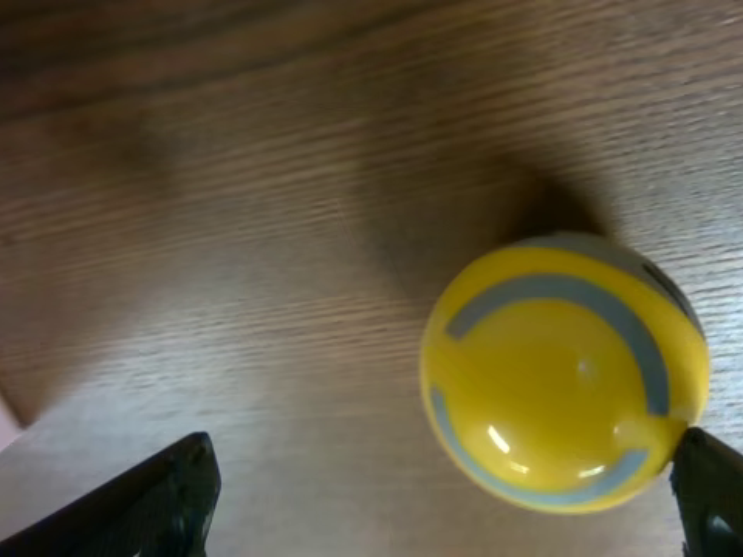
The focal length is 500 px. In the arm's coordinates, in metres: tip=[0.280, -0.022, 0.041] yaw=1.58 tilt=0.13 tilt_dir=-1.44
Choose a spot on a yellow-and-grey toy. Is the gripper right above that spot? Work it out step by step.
Yellow-and-grey toy: at (565, 362)
Where the gripper would land: (434, 443)
Error right in the image: about 0.023 m
Error up in the image: about 0.022 m
Image right, in the arm's axes = (cos(yaw), sin(yaw)) = (cos(1.58), sin(1.58)) = (-0.009, 1.000)
Image up, in the arm's axes = (-sin(yaw), cos(yaw)) = (-1.000, -0.009)
Move = error right * image right + error up * image up = 0.023 * (-0.009, 1.000) + 0.022 * (-1.000, -0.009) = (-0.022, 0.023) m
Target = tip + move = (0.280, -0.022) + (-0.022, 0.023) = (0.258, 0.001) m
Distance to move = sqrt((-0.022)^2 + 0.023^2) = 0.032 m
Lined up (within 0.02 m)? 0.032 >= 0.02, so no
